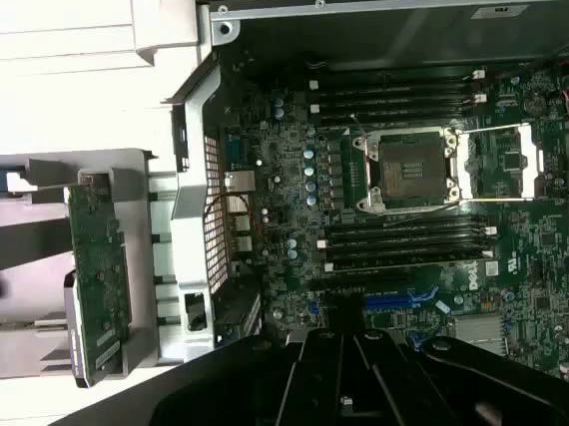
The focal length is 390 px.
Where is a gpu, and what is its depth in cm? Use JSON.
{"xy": [98, 277], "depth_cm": 30.7}
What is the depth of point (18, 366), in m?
0.362
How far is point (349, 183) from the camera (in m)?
0.353
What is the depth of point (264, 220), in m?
0.347
